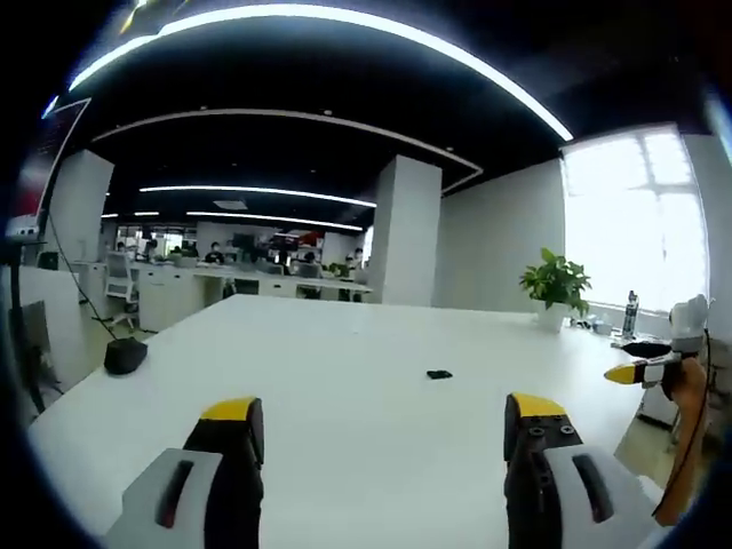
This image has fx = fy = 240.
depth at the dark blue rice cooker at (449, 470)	No dark blue rice cooker visible.
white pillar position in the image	(404, 235)
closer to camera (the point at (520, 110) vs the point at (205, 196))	The point at (520, 110).
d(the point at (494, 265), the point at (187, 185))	6.05 m.
